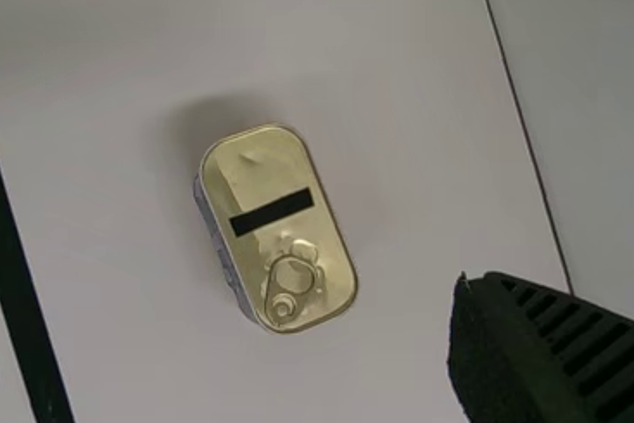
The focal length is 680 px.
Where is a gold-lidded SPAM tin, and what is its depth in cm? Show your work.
Location: (273, 233)
Edges: (235, 132), (312, 327)
Apparent span = √((312 - 235)² + (327 - 132)²) = 210 px
Physical span ≈ 10.1 cm
Depth = focal length · physical span / apparent span = 680 · 10.1 / 210 = 32.7 cm
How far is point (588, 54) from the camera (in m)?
0.363
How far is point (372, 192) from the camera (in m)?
0.392
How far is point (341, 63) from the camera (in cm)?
39.4
